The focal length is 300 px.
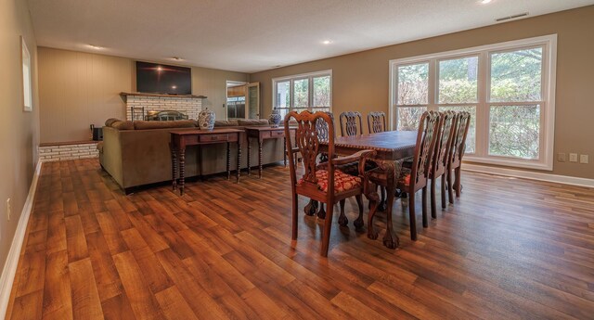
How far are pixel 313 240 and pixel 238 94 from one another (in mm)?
8698

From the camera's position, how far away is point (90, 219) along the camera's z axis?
8.90ft

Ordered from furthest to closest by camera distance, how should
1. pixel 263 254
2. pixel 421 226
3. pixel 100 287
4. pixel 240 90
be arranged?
pixel 240 90 → pixel 421 226 → pixel 263 254 → pixel 100 287

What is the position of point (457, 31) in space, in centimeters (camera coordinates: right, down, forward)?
(262, -211, 484)

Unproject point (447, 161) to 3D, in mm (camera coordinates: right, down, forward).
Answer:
(1517, 19, 2979)

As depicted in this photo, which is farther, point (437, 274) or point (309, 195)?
point (309, 195)

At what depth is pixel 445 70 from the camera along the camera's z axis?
516cm

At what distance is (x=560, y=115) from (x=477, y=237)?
3.12 m

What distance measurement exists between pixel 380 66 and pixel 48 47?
270 inches

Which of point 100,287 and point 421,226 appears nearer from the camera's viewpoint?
point 100,287

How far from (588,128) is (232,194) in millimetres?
4709

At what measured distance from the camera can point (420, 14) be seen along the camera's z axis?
160 inches

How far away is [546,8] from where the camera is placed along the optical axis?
389cm

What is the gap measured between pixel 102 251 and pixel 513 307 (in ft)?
8.21

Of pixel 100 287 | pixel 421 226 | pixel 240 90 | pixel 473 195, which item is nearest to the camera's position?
pixel 100 287

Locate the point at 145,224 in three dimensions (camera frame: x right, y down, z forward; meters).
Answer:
(-1.33, 0.56, 2.59)

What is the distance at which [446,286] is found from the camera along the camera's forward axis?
5.41 feet

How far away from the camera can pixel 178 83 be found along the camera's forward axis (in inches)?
311

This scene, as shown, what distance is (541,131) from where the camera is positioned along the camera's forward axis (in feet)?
14.0

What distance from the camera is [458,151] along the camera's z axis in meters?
3.35

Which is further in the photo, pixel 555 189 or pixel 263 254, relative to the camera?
pixel 555 189

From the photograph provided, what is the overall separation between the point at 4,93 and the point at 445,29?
17.7 ft

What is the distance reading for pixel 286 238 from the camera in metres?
2.28
